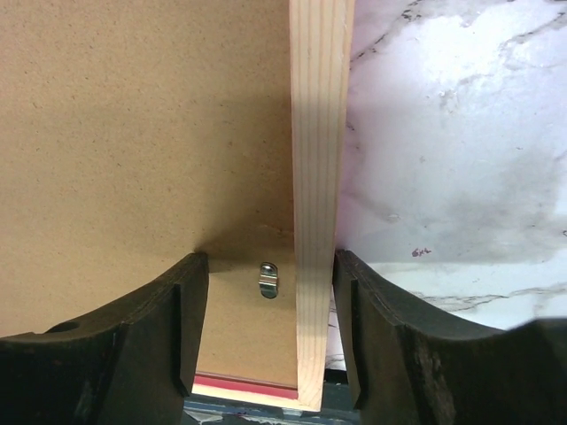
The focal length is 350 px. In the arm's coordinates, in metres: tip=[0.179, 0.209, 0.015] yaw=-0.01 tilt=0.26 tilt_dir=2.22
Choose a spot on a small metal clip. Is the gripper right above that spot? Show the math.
Small metal clip: at (268, 270)
Spot straight below the gripper: (272, 257)
Gap right in the image ≈ -0.002 m
Gap up in the image ≈ -0.008 m
Image right, in the arm's axes = (cos(yaw), sin(yaw)) = (cos(-0.01), sin(-0.01)) = (1.000, -0.010)
Image up, in the arm's axes = (-sin(yaw), cos(yaw)) = (0.010, 1.000)
Move = gap right × image right + gap up × image up = -0.002 × (1.000, -0.010) + (-0.008) × (0.010, 1.000) = (-0.002, -0.008) m
Target = tip + move = (0.179, 0.209) + (-0.002, -0.008) = (0.177, 0.201) m
Distance to move = √((-0.002)² + (-0.008)²) = 0.008 m
Lined up (within 0.02 m)? 0.008 < 0.02, so yes
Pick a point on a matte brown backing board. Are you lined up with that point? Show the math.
Matte brown backing board: at (146, 115)
Spot straight below the gripper: (272, 257)
Gap right in the image ≈ -0.042 m
Gap up in the image ≈ 0.063 m
Image right, in the arm's axes = (cos(yaw), sin(yaw)) = (cos(-0.01), sin(-0.01)) = (1.000, -0.010)
Image up, in the arm's axes = (-sin(yaw), cos(yaw)) = (0.010, 1.000)
Move = gap right × image right + gap up × image up = -0.042 × (1.000, -0.010) + 0.063 × (0.010, 1.000) = (-0.041, 0.063) m
Target = tip + move = (0.179, 0.209) + (-0.041, 0.063) = (0.138, 0.272) m
Distance to move = √((-0.041)² + 0.063²) = 0.075 m
Lined up (within 0.02 m)? 0.075 ≥ 0.02, so no
